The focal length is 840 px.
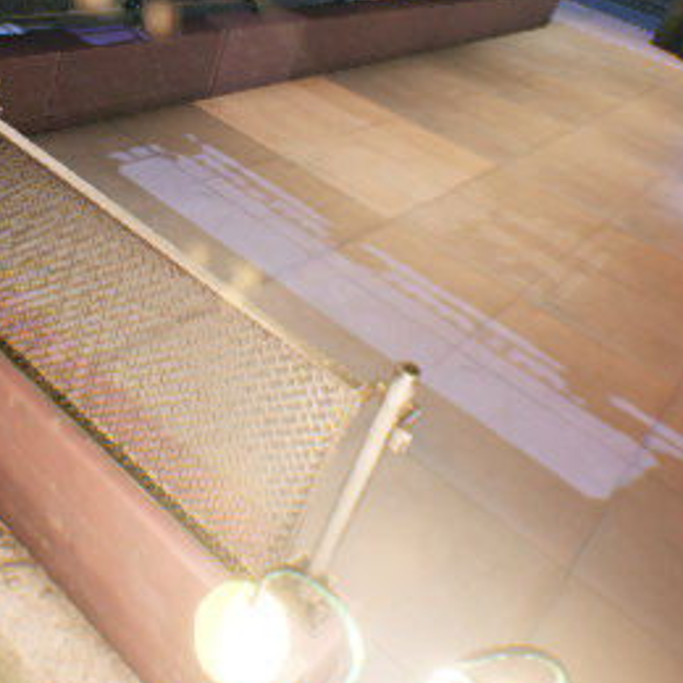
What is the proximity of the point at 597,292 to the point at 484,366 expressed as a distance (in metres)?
2.47

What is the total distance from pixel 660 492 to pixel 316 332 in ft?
8.97

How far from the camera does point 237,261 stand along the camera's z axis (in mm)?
7598

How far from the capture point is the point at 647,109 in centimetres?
1666

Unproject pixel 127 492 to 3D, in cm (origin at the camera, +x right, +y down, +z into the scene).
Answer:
(-101, 67, 399)

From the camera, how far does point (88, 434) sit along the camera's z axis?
4015mm

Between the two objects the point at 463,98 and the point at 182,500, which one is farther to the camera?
the point at 463,98

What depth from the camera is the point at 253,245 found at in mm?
7905

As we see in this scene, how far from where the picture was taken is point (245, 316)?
3.28 metres

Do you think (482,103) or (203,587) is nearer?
(203,587)

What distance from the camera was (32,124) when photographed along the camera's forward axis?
26.2ft

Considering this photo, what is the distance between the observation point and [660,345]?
9.05 m

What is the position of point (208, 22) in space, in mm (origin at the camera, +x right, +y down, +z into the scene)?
(-1634, -3990, 9878)

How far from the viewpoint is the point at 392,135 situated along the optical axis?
1138cm

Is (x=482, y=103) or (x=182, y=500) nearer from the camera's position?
(x=182, y=500)

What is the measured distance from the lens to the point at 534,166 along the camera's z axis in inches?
476

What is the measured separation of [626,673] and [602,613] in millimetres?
373

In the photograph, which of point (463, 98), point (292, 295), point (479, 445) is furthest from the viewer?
point (463, 98)

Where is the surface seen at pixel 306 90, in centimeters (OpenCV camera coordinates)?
(-51, -362, 1175)

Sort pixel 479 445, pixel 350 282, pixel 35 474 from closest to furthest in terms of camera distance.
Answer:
pixel 35 474, pixel 479 445, pixel 350 282

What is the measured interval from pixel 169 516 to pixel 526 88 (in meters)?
13.3

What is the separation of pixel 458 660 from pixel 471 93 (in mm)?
12865

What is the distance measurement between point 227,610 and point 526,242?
7.91m
